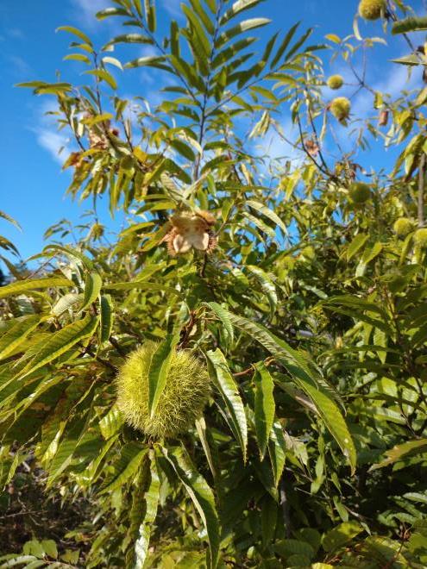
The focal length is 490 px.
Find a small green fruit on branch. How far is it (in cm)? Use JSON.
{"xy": [172, 397], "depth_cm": 40.6}
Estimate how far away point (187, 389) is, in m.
0.411
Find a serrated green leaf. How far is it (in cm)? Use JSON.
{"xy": [303, 383], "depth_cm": 34.0}
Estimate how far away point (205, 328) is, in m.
0.476
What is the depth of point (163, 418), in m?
0.400
